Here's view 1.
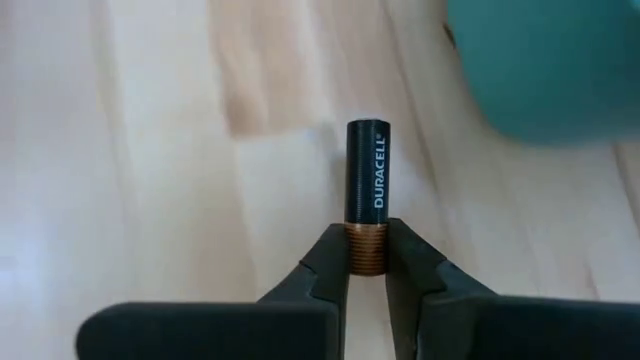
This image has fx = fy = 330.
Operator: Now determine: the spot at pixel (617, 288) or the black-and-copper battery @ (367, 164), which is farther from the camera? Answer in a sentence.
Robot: Out of the spot at pixel (617, 288) and the black-and-copper battery @ (367, 164), the one further from the camera is the spot at pixel (617, 288).
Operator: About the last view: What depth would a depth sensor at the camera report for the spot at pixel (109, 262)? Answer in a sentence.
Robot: Measured from the camera, the spot at pixel (109, 262) is 12.4 cm away.
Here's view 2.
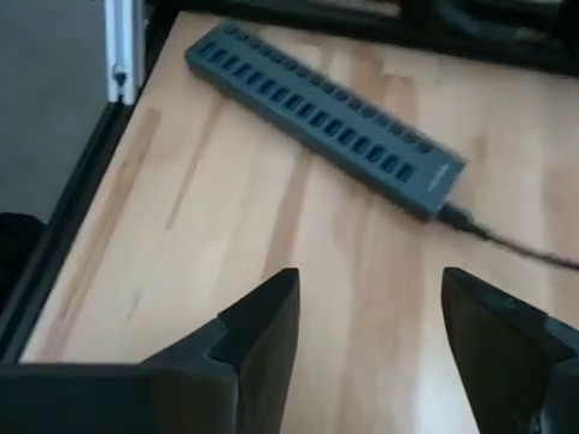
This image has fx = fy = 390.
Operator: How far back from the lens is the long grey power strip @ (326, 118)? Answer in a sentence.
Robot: The camera's distance to the long grey power strip @ (326, 118) comes out to 28.2 cm.
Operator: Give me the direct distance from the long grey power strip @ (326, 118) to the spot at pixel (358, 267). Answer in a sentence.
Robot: distance from the long grey power strip @ (326, 118) to the spot at pixel (358, 267) is roughly 11.0 cm
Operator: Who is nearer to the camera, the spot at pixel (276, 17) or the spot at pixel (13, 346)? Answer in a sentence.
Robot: Between the spot at pixel (276, 17) and the spot at pixel (13, 346), the one that comes first in depth is the spot at pixel (13, 346).
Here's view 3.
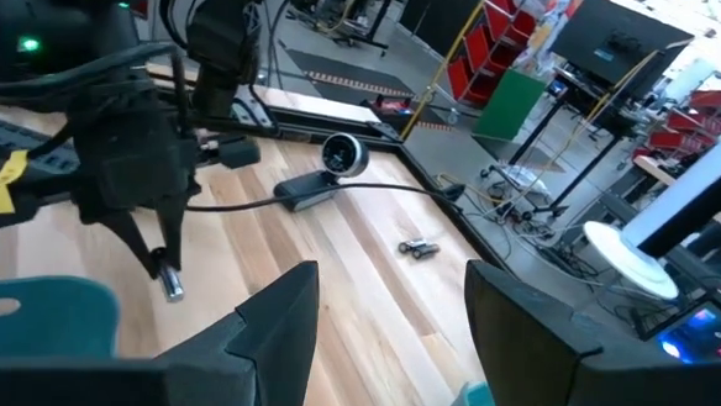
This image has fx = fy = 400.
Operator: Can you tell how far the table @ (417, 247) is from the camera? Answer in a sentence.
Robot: The camera depth at the table @ (417, 247) is 57.5 cm.
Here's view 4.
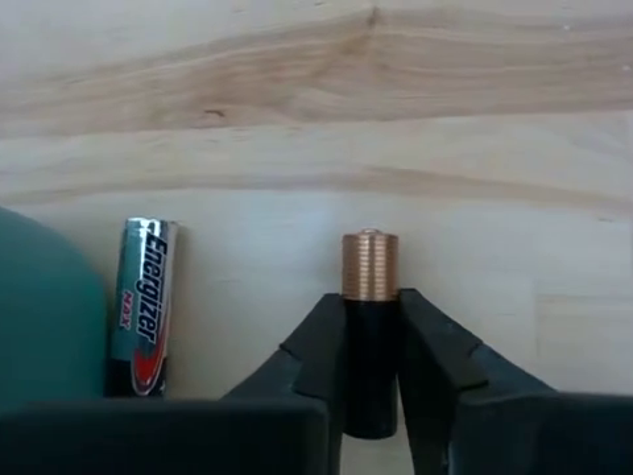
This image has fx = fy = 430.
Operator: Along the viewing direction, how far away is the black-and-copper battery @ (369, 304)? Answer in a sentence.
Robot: The black-and-copper battery @ (369, 304) is at a depth of 9.3 cm.
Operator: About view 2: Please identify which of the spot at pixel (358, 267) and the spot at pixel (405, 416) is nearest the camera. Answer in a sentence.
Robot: Depth-wise, of the spot at pixel (358, 267) and the spot at pixel (405, 416), the nearer is the spot at pixel (405, 416).
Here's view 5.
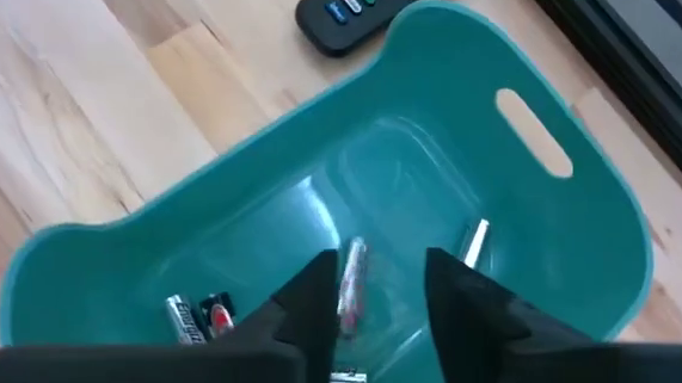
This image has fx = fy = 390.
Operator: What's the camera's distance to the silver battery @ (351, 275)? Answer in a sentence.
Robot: Along the camera's viewing axis, the silver battery @ (351, 275) is 19.7 cm out.
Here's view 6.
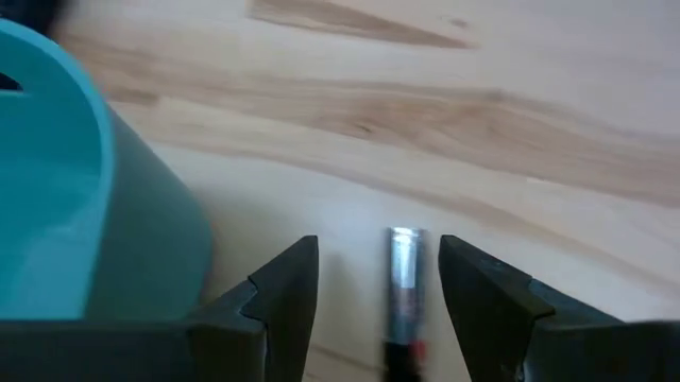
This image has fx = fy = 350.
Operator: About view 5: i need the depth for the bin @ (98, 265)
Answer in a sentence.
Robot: From where the picture was taken, the bin @ (98, 265) is about 15.2 cm away.
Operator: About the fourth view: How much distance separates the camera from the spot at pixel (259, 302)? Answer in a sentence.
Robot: The depth of the spot at pixel (259, 302) is 11.4 cm.
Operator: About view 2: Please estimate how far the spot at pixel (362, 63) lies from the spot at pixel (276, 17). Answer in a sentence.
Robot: A straight line from the spot at pixel (362, 63) to the spot at pixel (276, 17) would be 8.6 cm long.
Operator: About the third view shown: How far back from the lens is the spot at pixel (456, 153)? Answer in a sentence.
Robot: The depth of the spot at pixel (456, 153) is 375.8 cm.
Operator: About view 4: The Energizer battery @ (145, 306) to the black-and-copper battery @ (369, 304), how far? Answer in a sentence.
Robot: Between the Energizer battery @ (145, 306) and the black-and-copper battery @ (369, 304), the distance is 5.6 cm.
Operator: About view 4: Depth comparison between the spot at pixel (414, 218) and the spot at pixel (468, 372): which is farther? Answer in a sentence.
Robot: Between the spot at pixel (414, 218) and the spot at pixel (468, 372), the greater distance from the camera belongs to the spot at pixel (414, 218).
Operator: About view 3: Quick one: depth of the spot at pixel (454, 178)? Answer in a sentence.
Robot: Relative to the camera, the spot at pixel (454, 178) sits at a depth of 331.3 cm.
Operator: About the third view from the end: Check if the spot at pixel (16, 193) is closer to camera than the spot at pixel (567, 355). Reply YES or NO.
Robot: NO
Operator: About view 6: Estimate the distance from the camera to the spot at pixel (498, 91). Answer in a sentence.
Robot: The depth of the spot at pixel (498, 91) is 12.9 cm.
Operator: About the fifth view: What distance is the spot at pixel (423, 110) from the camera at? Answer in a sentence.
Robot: The spot at pixel (423, 110) is at a depth of 20.9 cm.
